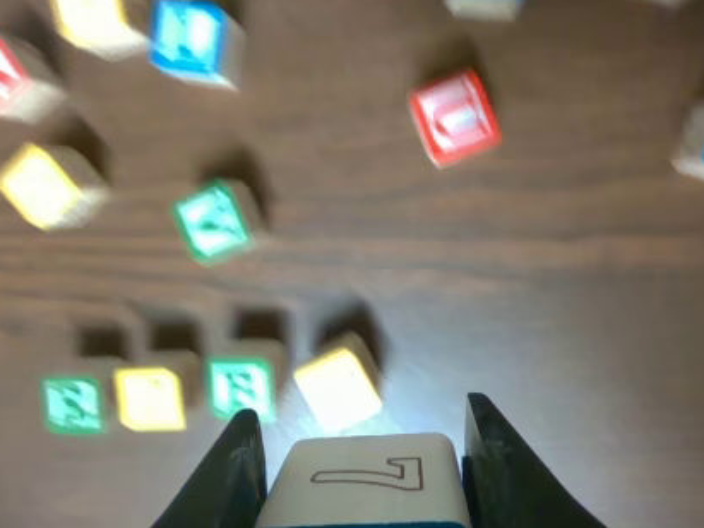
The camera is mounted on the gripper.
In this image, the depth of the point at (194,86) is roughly 279 millimetres.
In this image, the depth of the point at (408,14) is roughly 261 millimetres.
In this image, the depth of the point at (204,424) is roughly 304 millimetres.
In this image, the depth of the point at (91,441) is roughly 315 millimetres.
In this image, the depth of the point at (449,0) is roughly 245 millimetres.
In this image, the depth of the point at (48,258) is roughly 302 millimetres.
